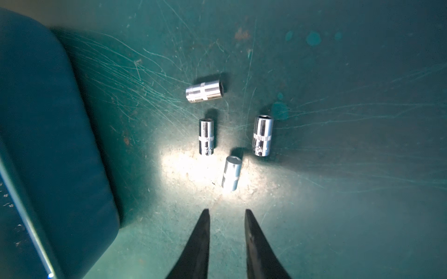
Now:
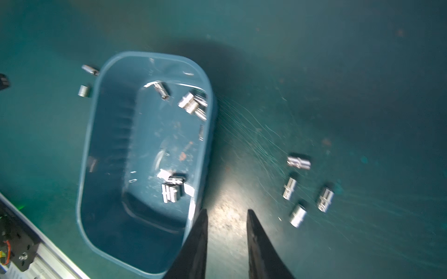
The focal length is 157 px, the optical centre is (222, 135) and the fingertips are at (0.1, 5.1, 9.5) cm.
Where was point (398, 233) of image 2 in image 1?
[396, 145]
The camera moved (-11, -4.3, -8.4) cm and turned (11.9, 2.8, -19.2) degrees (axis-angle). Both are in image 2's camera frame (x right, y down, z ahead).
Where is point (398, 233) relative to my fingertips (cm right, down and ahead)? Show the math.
In image 1: (396, 145)
Lens distortion: small
Corrected for the turn = (396, 145) rotated by (-11.9, -2.8, 19.2) degrees = (373, 234)
Disparity in x = 373 - 398 = -25 px
Pixels from centre = 373 - 222 = 151 px
Depth = (focal length × move right - pixels from centre × move ahead) / disparity = (157 × (-11) - 151 × (-8.4)) / (-25) = (-1727 - (-1268.4)) / (-25) = -458.6 / (-25) = 18.3 cm
Right of the camera ≈ 20.7 cm
Down from the camera ≈ 10.7 cm
Offset = (right, down, depth) - fingertips = (20.7, 10.7, 18.3) - (0.1, 5.1, 9.5) = (20.6, 5.6, 8.8) cm
If I closed now, would that point be between the fingertips? no
